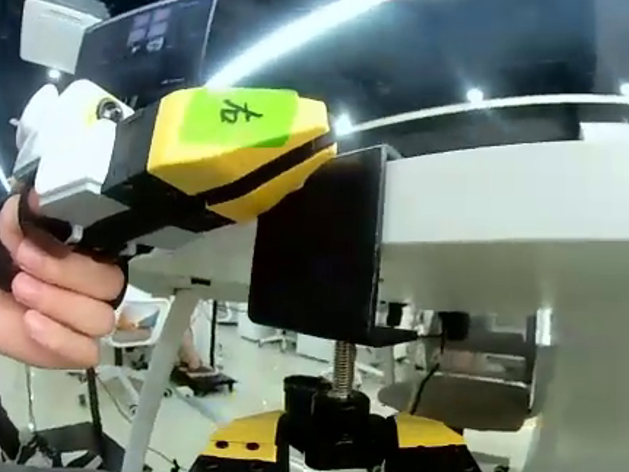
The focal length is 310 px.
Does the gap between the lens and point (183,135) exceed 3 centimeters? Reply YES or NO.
YES.
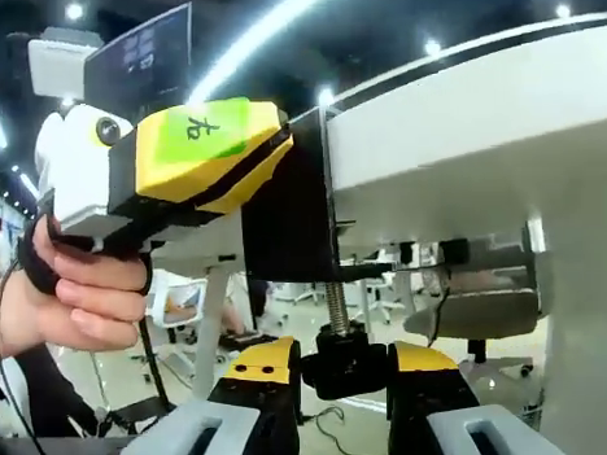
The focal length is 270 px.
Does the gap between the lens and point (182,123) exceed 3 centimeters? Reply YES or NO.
YES.
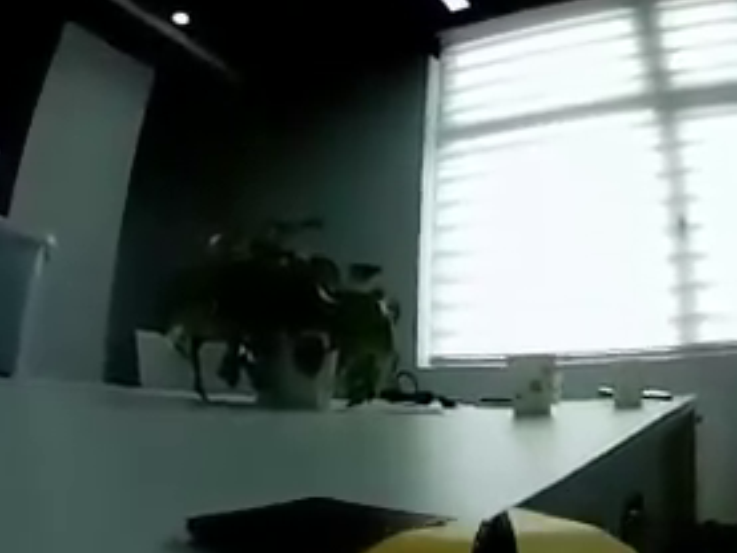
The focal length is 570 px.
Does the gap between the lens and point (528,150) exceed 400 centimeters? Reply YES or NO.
NO.
